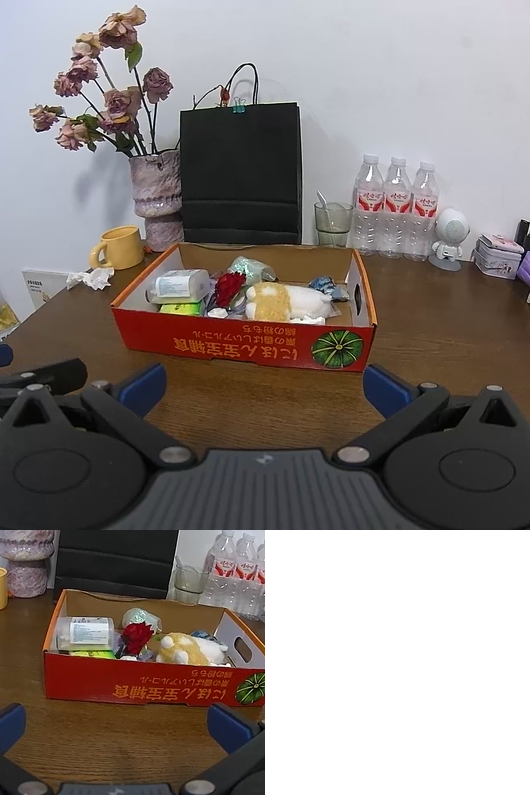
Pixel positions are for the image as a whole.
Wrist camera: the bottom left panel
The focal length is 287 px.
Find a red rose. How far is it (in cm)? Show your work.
Pixel: (137, 636)
Edges: (124, 653), (144, 622)
Apparent size = sqrt((144 - 124)^2 + (653 - 622)^2) = 37 px
Real size: about 6.1 cm
Distance = focal length * real size / apparent size = 287 * 6.1 / 37 = 47.3 cm
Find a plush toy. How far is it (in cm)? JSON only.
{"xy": [189, 648], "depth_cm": 40.7}
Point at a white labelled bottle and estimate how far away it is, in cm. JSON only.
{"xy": [85, 631], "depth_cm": 41.3}
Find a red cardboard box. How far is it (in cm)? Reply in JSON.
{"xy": [156, 685], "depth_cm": 35.4}
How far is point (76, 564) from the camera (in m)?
0.612
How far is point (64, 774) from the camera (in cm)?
26.1
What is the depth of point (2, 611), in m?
0.574
